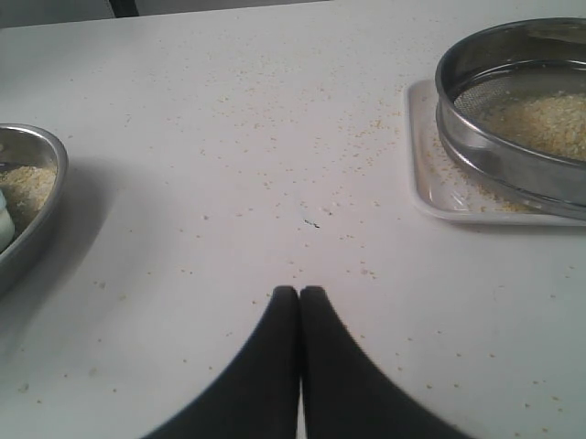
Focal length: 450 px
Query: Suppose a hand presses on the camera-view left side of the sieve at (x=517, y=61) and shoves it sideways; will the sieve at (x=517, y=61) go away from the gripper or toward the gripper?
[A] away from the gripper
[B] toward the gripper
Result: A
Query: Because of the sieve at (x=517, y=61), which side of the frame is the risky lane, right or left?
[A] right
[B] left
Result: A
